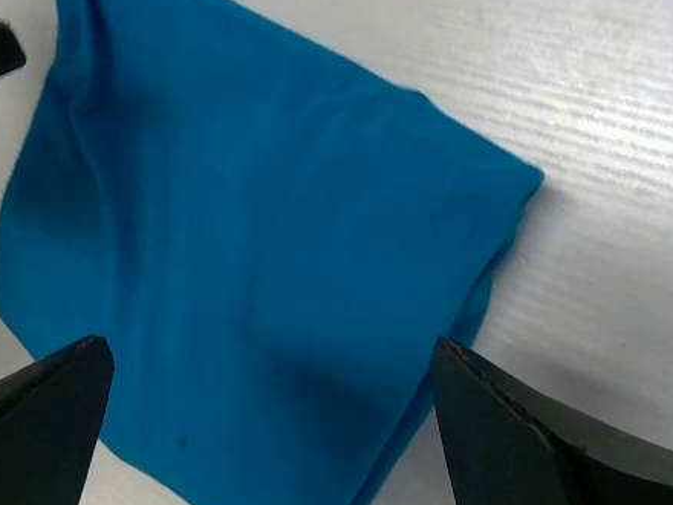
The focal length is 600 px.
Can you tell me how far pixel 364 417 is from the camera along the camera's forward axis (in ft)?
0.708

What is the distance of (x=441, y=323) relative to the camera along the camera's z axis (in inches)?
7.81

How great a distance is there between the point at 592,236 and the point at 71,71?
0.761 ft

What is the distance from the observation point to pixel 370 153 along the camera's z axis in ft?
0.704

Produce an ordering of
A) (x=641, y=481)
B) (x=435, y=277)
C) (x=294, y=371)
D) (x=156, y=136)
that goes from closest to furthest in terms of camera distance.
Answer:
(x=641, y=481)
(x=435, y=277)
(x=294, y=371)
(x=156, y=136)

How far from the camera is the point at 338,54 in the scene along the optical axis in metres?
0.232

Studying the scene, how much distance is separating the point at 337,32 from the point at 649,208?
133 mm

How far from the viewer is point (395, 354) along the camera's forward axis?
206mm

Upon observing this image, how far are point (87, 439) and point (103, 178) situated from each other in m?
0.162

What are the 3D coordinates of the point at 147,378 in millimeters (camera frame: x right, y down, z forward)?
(-84, 56, 259)

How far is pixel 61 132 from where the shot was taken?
0.906ft

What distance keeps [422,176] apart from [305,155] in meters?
0.045

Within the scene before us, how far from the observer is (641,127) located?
199 mm

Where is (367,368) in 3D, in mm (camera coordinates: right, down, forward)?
(11, 41, 211)

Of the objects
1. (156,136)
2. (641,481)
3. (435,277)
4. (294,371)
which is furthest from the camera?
(156,136)

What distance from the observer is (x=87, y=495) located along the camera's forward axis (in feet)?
1.092

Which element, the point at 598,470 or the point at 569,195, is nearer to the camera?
the point at 598,470

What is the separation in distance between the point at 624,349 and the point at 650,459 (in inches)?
5.46

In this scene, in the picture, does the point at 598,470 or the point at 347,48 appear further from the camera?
the point at 347,48

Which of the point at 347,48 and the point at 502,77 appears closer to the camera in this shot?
the point at 502,77

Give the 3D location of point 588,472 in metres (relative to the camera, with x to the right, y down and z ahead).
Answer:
(0.031, 0.027, 0.073)

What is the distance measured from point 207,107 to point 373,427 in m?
0.142

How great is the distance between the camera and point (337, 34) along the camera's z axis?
0.807ft
